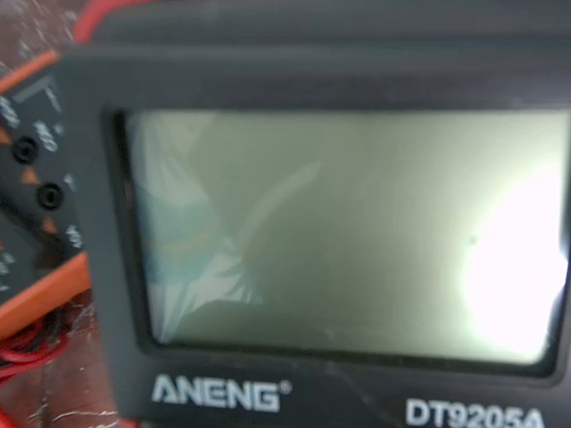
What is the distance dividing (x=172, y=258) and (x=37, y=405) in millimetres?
196

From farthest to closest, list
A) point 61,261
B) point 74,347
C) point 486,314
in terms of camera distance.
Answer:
point 74,347 → point 61,261 → point 486,314

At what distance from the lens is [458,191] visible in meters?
0.05

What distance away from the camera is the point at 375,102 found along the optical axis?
0.162 feet

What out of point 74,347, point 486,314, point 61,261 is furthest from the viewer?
point 74,347

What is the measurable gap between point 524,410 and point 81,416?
212 millimetres

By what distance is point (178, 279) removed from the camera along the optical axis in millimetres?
63

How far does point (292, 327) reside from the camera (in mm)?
59

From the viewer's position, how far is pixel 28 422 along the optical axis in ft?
0.68

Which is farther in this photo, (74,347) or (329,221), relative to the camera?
(74,347)

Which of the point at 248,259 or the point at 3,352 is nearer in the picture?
the point at 248,259

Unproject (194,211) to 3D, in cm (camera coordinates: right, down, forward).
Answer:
(-1.3, 0.0, 6.0)

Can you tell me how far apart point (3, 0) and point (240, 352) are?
0.703ft

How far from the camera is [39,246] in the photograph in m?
0.15

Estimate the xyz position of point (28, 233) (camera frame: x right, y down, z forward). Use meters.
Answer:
(-0.090, 0.008, 0.155)

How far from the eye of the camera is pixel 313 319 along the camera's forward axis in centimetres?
5.8

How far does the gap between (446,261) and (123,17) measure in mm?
55

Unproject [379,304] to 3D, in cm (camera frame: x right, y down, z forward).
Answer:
(1.4, 1.3, 5.5)

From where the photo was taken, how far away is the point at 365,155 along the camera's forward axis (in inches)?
2.05

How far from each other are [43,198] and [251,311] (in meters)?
0.13

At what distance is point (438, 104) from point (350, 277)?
0.083 ft

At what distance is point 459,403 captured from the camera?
5.2cm

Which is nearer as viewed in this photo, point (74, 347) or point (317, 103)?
point (317, 103)
